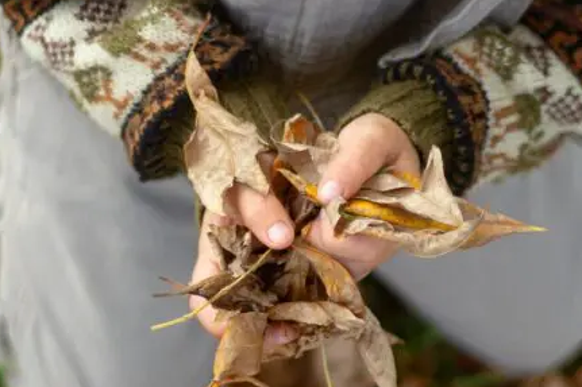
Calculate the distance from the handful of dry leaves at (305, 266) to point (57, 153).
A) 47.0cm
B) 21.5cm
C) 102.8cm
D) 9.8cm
B) 21.5cm
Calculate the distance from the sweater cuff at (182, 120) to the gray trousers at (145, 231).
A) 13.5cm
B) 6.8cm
A) 13.5cm
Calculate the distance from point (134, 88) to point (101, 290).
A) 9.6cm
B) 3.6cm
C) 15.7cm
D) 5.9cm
C) 15.7cm
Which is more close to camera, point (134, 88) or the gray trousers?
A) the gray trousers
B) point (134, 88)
B) point (134, 88)
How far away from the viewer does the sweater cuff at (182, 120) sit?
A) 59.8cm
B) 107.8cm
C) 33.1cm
A) 59.8cm
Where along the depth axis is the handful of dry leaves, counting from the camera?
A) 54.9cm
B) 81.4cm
A) 54.9cm
